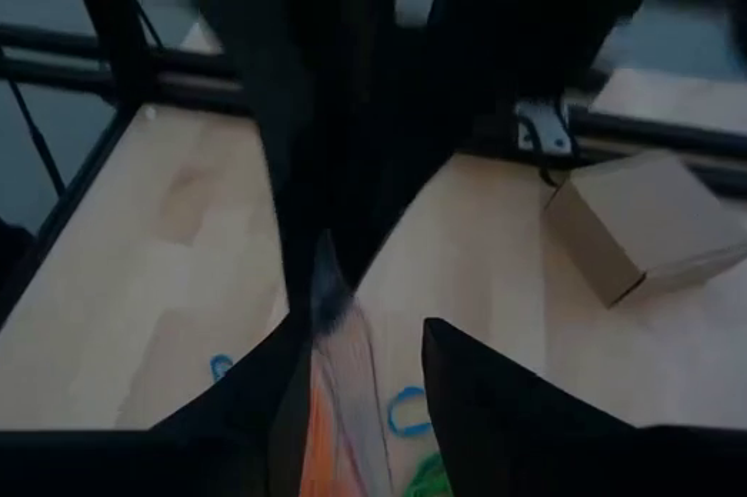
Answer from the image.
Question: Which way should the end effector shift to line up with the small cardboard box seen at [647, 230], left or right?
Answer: right

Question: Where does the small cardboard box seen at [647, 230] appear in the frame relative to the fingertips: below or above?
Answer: above

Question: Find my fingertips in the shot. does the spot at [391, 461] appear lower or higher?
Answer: lower

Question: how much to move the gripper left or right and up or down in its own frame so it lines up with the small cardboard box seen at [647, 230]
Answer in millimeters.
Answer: right: 244 millimeters, down: 49 millimeters

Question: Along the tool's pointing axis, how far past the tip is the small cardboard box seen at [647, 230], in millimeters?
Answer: approximately 245 millimeters

